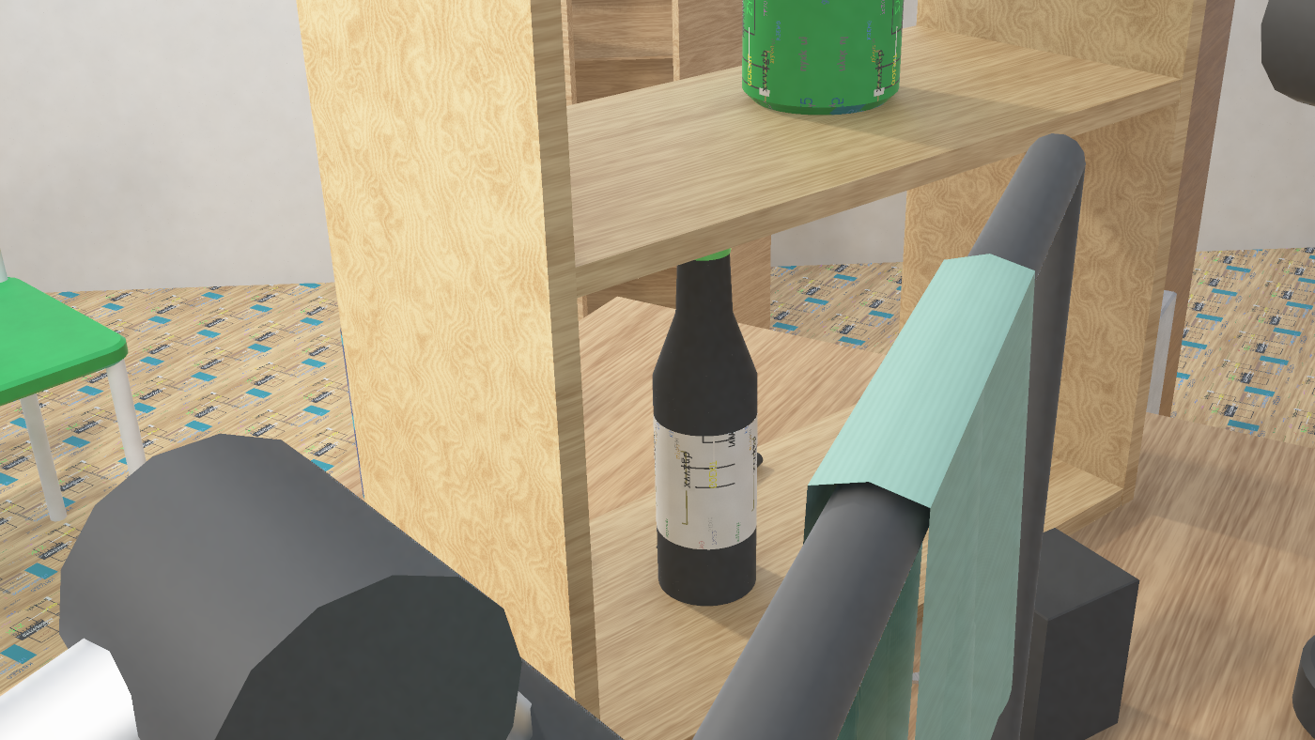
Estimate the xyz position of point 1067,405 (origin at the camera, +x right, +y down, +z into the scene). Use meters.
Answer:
(0.280, 0.024, 0.947)

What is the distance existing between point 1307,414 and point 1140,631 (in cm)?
214.8

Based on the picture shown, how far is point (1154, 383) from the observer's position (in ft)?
7.12

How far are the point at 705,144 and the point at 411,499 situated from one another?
0.24 meters

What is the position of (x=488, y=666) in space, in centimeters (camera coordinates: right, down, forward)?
(-5.1, 9.0, 42.0)

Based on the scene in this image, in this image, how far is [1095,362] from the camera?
918 mm

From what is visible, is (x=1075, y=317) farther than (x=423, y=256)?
Yes

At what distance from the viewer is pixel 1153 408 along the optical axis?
221.5cm

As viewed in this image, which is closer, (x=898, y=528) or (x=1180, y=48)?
(x=898, y=528)

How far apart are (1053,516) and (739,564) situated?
226 millimetres

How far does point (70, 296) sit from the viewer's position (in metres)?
3.42

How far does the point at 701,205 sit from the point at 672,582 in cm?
28.0

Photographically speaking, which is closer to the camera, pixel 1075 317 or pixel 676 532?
pixel 676 532

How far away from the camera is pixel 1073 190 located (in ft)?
1.54

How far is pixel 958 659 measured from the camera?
0.33 metres

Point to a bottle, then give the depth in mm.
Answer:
(705, 442), 774 mm

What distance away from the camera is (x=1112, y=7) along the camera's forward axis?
83.0 centimetres

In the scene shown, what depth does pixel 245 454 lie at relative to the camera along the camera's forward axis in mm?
447
